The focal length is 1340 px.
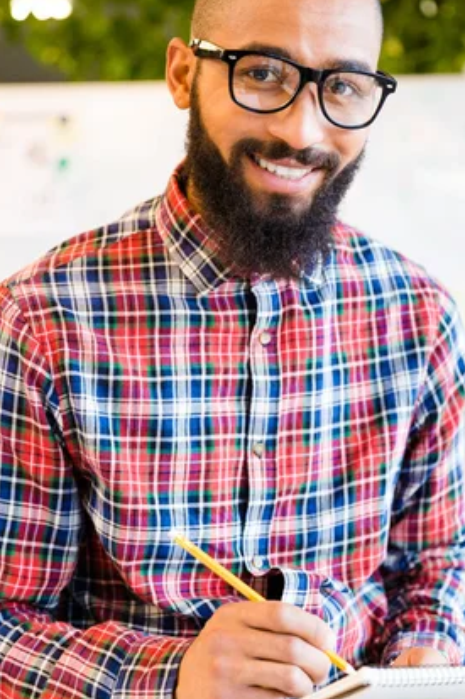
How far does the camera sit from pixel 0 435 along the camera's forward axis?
1.28m

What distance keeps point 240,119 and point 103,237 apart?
0.19 meters

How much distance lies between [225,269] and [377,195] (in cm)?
188

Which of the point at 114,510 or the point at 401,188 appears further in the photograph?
the point at 401,188

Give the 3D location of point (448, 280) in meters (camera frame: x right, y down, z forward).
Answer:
(0.51, -0.16, 3.13)

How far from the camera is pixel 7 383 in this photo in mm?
1281

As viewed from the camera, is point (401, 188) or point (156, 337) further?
point (401, 188)

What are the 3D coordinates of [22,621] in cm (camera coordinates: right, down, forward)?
(-19, 25, 124)

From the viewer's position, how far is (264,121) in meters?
1.31

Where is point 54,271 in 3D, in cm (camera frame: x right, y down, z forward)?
(-18, -8, 135)

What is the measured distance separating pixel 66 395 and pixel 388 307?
0.37m

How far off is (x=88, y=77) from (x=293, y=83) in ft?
10.0

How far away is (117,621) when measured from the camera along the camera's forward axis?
1.29 m

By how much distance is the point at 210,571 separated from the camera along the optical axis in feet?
4.19

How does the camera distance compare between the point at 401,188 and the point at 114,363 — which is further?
the point at 401,188

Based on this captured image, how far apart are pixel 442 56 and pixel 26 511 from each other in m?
2.80

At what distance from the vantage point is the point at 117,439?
130 cm

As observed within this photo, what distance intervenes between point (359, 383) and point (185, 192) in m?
0.27

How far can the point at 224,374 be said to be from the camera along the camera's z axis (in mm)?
1341

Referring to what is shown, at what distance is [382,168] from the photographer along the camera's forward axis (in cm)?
318

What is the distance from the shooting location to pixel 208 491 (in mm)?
1312
